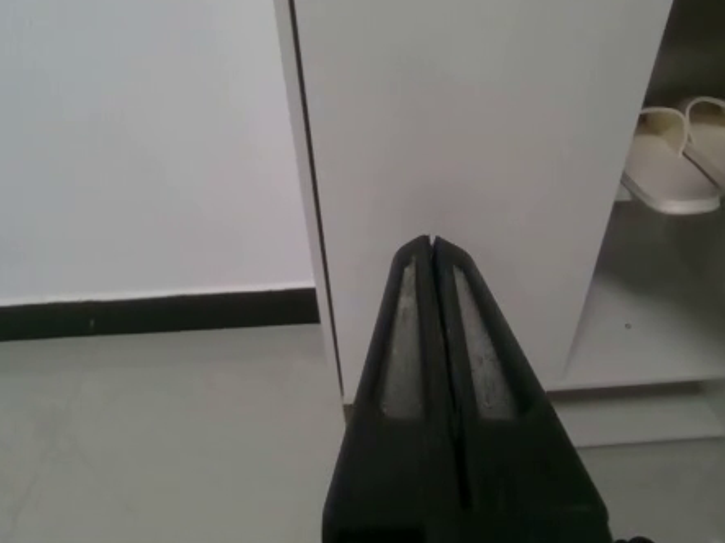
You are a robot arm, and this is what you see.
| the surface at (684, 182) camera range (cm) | 51 |
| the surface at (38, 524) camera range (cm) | 69 |
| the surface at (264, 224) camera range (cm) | 78 |
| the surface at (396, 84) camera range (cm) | 38 |
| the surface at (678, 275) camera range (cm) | 73 |
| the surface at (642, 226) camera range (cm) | 79 |
